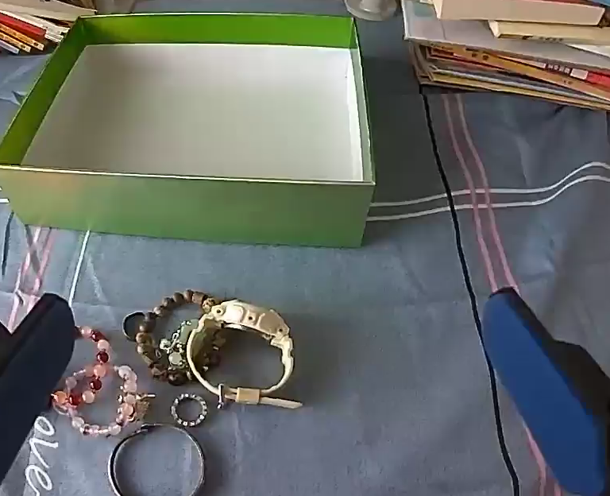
dist point column 106, row 67 to point column 175, row 453 (cm) ... 37.5
point column 175, row 453 camera range (cm) ... 27.8
point column 284, row 81 z distance from camera (cm) ... 46.8
closer one (point column 106, row 67, point column 497, row 395) ... point column 497, row 395
point column 515, row 477 vs point column 435, row 145 farther ... point column 435, row 145
d(point column 284, row 81, point column 497, row 395) (cm) ... 34.8
range to point column 453, row 151 (cm) ... 42.1
